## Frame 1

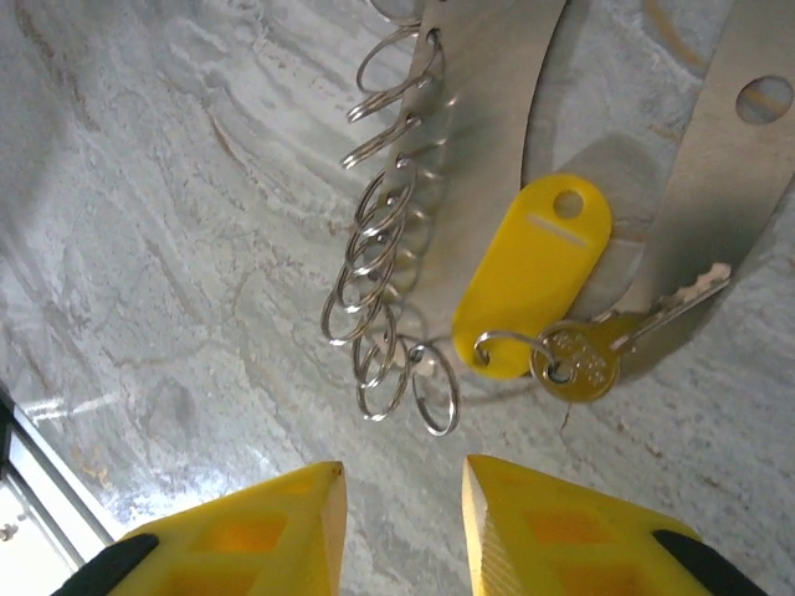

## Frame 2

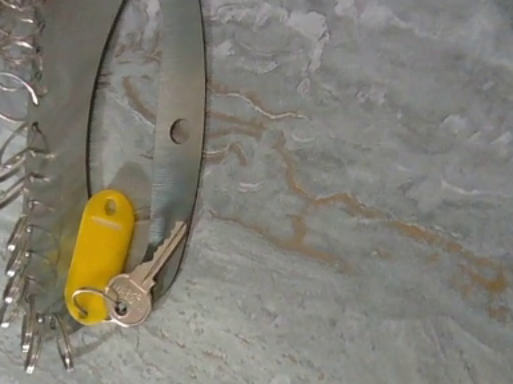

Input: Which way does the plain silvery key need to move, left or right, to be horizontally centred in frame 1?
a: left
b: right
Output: a: left
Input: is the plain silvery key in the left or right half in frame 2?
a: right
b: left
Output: b: left
